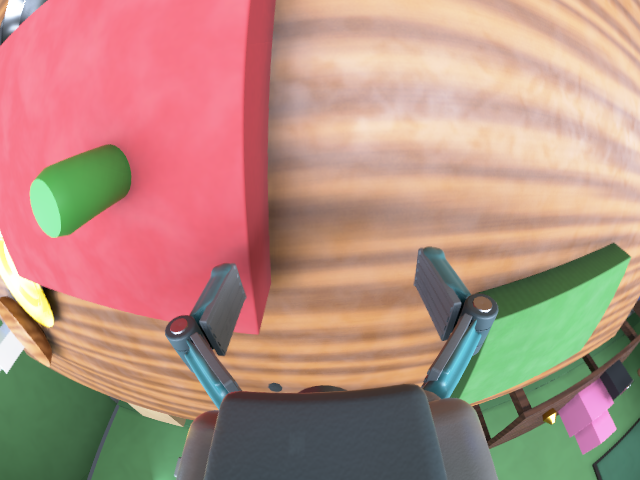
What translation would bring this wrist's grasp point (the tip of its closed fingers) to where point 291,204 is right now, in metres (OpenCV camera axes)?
(-0.028, -0.048, 0.079)

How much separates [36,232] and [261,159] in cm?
26.2

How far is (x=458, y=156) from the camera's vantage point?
7.49 inches

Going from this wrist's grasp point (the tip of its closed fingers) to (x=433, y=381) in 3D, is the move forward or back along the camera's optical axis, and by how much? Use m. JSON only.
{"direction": "back", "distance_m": 0.068}

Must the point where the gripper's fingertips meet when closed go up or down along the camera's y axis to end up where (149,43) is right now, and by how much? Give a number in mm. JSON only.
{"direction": "up", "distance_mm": 128}

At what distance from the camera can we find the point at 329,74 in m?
0.162

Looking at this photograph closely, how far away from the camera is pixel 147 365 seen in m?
0.363

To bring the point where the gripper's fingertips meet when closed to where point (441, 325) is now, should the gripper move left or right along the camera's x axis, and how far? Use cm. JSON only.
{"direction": "right", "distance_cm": 4.9}

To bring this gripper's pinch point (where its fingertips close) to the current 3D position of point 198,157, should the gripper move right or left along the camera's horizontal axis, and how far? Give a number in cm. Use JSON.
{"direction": "left", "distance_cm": 7.2}

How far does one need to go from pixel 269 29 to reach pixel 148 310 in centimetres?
24.6

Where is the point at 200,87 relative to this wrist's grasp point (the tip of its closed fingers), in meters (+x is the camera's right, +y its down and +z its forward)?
(-0.067, -0.098, -0.029)

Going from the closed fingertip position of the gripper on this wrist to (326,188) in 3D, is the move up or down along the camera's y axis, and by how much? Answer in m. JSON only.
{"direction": "up", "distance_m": 0.061}

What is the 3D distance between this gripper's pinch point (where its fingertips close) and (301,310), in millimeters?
153

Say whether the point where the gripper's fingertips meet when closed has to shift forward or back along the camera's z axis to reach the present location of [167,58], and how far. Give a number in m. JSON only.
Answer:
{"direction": "back", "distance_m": 0.039}

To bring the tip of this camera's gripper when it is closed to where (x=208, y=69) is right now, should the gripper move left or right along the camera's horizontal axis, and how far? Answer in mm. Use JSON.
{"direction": "left", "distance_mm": 62}

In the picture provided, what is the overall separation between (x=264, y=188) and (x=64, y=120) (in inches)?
6.86

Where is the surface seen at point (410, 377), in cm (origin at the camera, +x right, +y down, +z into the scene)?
(14.6, 22.2, 35.4)

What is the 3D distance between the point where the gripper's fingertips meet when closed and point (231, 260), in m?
0.066

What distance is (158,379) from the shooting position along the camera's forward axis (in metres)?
0.387

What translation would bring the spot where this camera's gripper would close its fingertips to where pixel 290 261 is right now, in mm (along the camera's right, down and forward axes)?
(-32, 2, 107)
